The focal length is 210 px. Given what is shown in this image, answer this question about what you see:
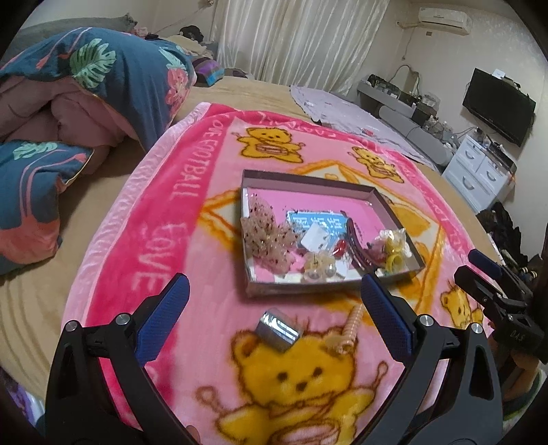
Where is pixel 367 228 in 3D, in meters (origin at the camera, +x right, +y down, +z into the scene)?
(0.186, 0.020, 0.387)

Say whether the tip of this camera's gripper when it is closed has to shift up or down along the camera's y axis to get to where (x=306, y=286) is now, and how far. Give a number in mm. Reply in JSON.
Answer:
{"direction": "down", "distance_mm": 45}

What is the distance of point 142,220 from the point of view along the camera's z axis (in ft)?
0.94

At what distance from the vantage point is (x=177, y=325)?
0.19m

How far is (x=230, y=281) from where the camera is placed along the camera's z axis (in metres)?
0.25

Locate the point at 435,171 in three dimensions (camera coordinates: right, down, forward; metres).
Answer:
(0.930, -0.269, 0.924)

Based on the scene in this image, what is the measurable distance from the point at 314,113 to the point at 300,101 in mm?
235

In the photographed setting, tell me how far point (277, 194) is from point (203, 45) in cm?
248.3

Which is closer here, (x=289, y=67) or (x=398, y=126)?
(x=398, y=126)

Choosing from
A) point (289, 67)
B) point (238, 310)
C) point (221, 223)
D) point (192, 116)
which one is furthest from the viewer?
point (289, 67)

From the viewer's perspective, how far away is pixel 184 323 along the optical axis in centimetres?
19.7

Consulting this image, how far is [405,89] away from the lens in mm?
2294

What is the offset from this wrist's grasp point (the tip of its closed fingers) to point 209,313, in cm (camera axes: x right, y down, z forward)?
(-7.3, 7.3, 8.4)

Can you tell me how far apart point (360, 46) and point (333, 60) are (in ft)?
1.56

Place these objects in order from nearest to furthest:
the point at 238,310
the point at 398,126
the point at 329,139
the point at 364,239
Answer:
the point at 238,310 < the point at 364,239 < the point at 329,139 < the point at 398,126

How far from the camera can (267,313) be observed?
0.656ft

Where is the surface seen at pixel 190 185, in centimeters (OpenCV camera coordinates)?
(-15.3, -6.0, 36.8)

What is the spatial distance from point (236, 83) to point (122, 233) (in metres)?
1.28

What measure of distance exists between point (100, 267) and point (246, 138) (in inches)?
18.67

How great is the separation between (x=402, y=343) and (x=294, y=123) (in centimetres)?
74.9

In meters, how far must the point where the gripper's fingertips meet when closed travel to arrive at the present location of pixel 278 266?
0.14

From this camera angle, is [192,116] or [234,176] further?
[192,116]

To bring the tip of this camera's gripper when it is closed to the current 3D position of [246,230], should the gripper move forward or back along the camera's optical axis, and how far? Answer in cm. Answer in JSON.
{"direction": "forward", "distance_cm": 12.6}

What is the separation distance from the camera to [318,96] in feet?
4.48

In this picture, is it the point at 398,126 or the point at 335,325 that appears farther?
the point at 398,126

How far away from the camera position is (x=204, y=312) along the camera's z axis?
21.3 cm

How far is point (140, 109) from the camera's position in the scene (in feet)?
1.02
